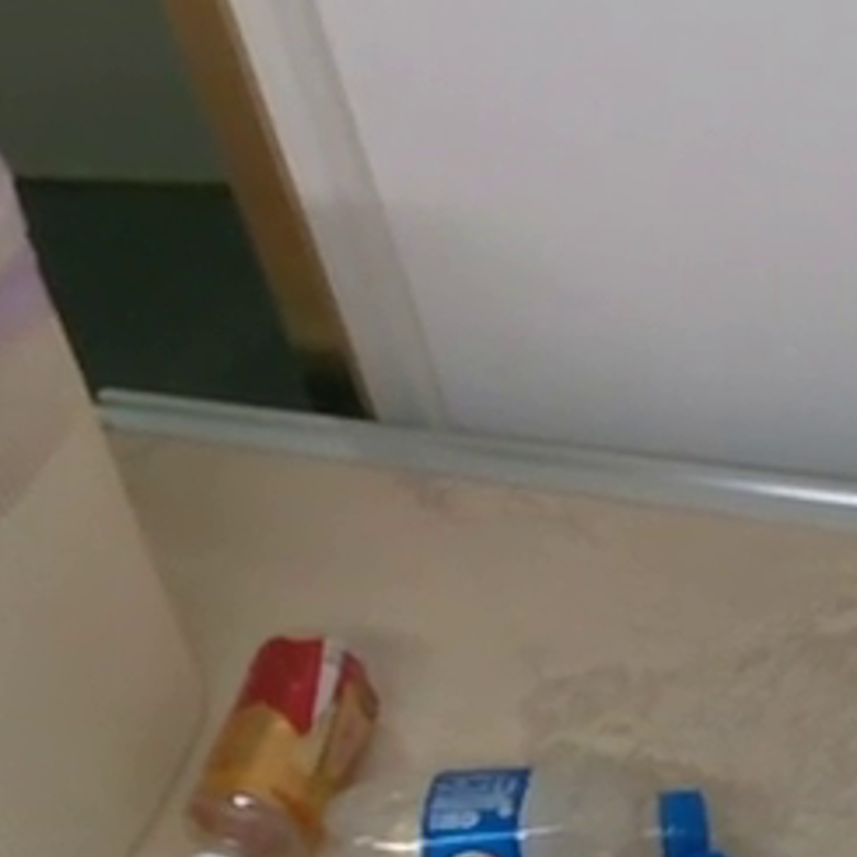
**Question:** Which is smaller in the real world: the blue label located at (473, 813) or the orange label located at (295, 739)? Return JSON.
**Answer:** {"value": "blue label"}

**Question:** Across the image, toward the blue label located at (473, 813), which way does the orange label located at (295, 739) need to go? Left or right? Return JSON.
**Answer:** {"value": "right"}

